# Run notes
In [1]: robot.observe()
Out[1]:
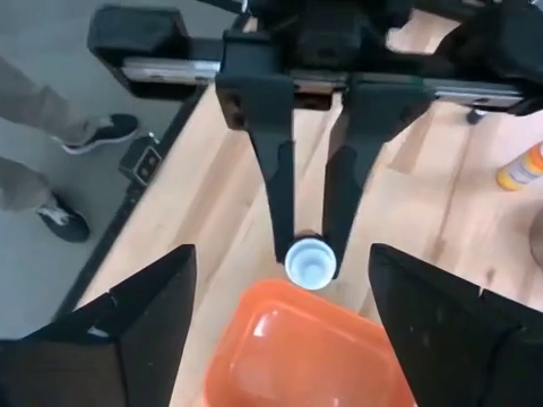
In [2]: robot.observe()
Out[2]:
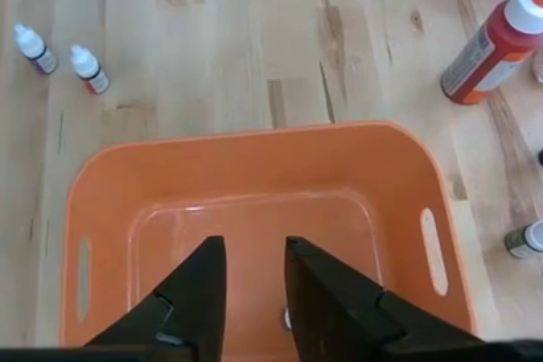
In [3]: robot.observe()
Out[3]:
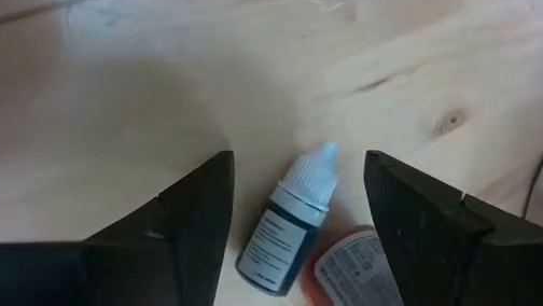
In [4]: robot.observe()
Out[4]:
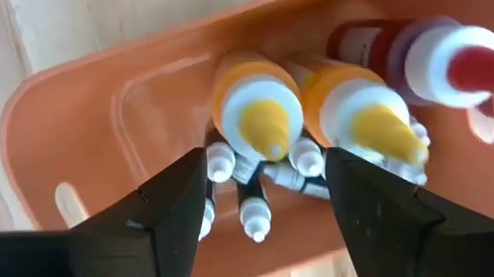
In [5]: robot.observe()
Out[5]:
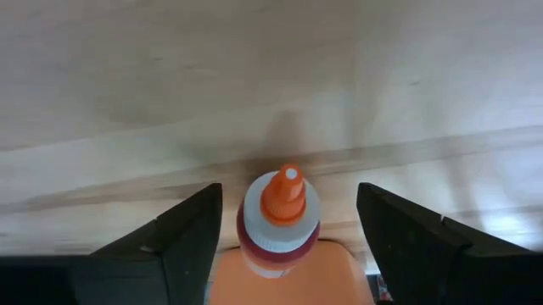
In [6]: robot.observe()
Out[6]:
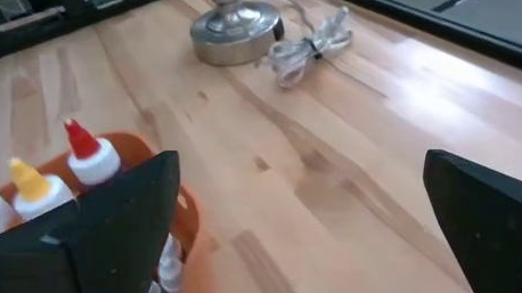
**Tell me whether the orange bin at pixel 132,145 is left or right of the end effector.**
left

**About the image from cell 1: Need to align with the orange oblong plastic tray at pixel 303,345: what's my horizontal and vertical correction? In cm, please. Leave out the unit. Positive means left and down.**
(-4.5, 25.2)

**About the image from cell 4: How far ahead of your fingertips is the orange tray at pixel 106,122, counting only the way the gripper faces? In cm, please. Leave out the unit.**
8.6

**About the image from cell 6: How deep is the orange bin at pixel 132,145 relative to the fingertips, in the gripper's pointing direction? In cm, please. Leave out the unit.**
14.9

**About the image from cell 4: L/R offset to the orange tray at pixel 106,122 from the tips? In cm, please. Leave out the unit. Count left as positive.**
9.4

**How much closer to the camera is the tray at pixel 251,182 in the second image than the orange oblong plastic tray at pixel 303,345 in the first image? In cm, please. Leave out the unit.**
13.6

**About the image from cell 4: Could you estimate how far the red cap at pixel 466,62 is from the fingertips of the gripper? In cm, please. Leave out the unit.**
6.9

